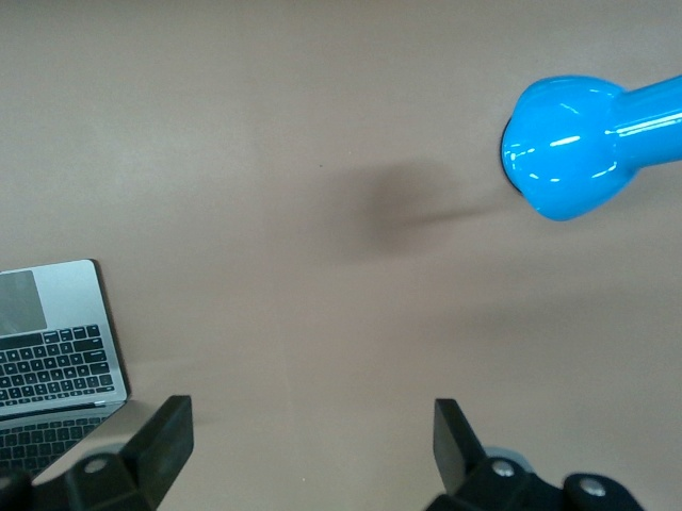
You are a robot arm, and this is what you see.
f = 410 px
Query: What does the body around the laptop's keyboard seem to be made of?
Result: It seems to be made of metal.
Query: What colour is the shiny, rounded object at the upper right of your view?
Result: It is bright blue.
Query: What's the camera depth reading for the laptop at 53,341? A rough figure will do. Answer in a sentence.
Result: The distance from the camera to the laptop at 53,341 comes out to 57 centimeters.
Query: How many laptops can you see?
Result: Just one.
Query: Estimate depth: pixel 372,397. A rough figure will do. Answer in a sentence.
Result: The distance between the lens and pixel 372,397 is 60 centimeters.
